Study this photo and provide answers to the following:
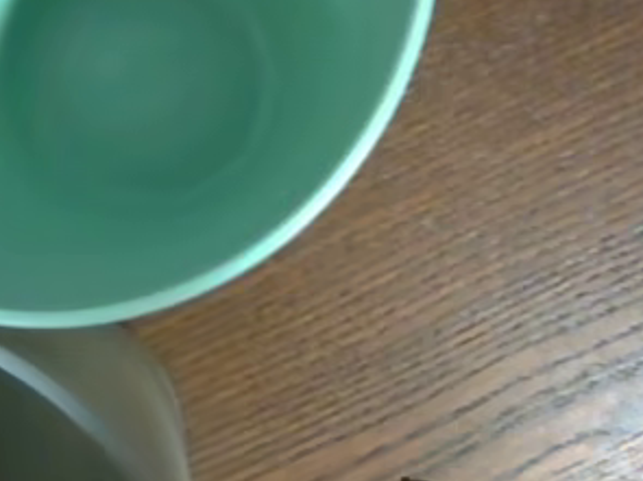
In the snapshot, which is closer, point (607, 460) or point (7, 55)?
point (7, 55)

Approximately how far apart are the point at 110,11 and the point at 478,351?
109 millimetres

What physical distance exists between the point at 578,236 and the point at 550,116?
0.027m

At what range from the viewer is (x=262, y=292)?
15.5 centimetres

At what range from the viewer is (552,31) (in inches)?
6.32

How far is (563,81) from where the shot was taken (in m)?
0.161

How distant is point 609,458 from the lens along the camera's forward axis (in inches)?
6.54

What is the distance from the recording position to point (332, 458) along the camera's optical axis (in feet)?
0.520

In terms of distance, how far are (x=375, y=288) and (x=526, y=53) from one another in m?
0.060

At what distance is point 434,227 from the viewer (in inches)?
6.27

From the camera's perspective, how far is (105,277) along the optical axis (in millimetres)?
79

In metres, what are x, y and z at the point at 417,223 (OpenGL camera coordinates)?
(0.020, 0.004, -0.159)

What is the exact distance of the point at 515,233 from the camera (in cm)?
16.1

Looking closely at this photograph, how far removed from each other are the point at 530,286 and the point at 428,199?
0.030 metres

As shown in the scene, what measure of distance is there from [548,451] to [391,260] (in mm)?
57

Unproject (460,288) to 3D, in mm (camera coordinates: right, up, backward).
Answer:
(30, -11, -160)

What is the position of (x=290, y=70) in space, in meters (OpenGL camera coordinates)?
(-0.007, 0.035, -0.146)

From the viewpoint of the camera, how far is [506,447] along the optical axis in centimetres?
16.3

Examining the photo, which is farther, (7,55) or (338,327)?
(338,327)

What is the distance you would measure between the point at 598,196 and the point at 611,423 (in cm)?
5.1
